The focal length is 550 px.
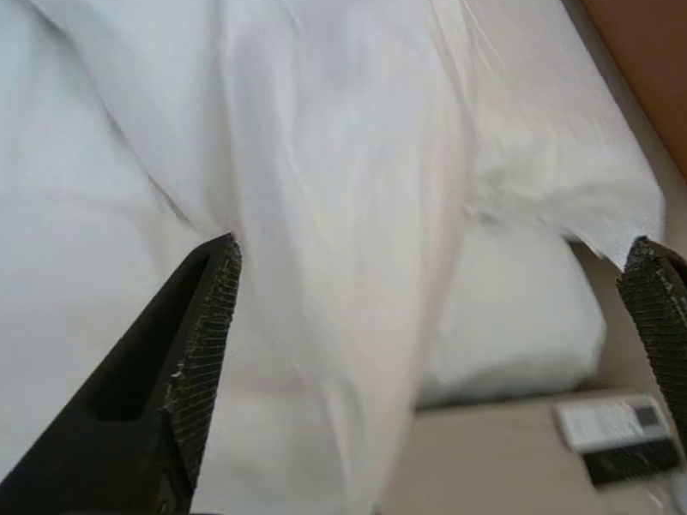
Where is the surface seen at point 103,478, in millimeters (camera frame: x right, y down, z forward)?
(-29, 27, 69)

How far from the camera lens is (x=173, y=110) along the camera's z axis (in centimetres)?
37.2

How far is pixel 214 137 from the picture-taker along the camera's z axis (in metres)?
0.371

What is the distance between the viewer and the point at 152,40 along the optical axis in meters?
0.368

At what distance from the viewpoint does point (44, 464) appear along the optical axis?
2.81 inches

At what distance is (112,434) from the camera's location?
0.076 metres

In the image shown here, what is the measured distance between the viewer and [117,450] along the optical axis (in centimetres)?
7.3

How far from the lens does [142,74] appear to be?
1.214 ft

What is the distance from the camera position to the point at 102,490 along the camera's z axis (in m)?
0.068

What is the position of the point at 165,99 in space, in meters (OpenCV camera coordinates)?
(-0.113, -0.100, 0.371)

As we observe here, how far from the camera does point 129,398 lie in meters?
0.087

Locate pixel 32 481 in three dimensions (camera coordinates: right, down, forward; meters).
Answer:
(-0.037, 0.027, 0.069)
